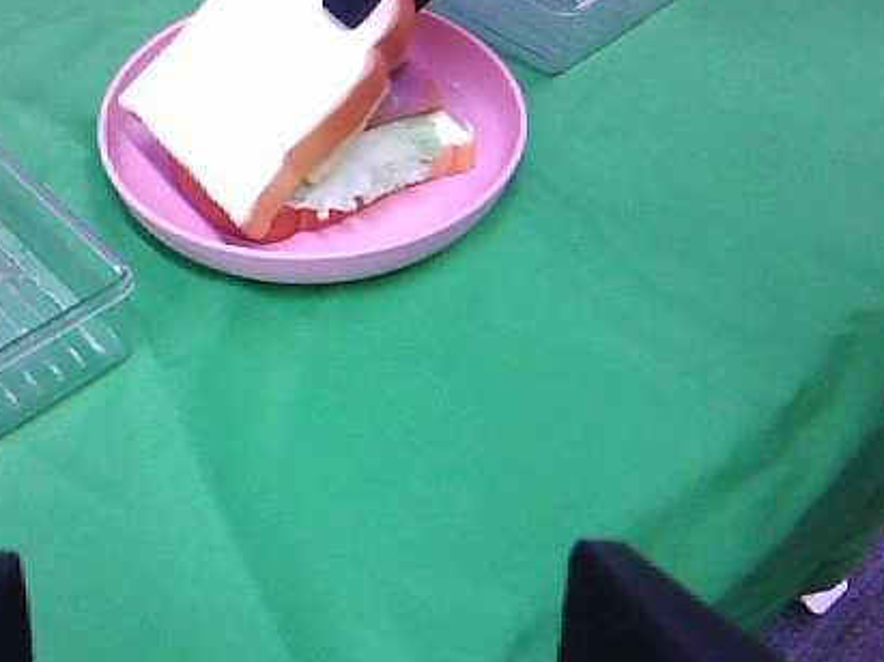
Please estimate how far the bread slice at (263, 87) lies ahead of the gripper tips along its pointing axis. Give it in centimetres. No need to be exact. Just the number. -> 39
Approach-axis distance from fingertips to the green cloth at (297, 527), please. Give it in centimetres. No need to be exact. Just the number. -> 25
